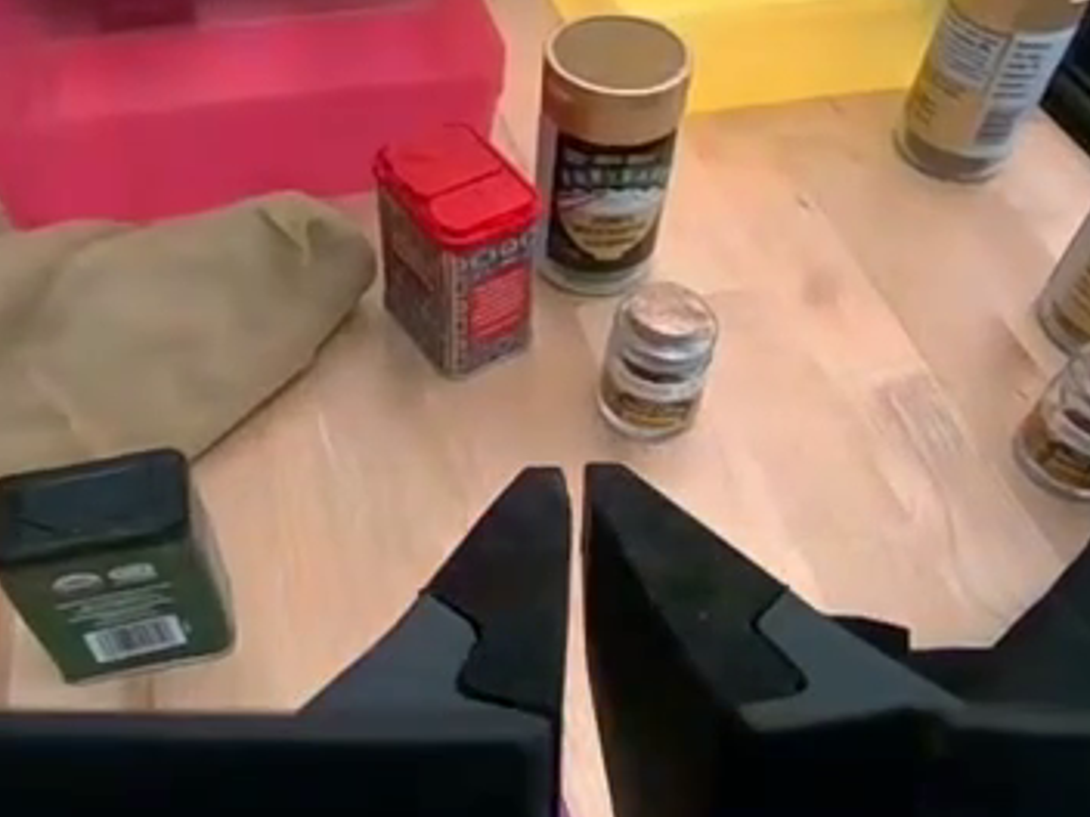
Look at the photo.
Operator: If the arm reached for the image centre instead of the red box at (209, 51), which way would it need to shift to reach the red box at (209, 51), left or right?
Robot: Left.
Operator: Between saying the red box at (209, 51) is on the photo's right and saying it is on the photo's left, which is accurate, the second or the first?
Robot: The second.
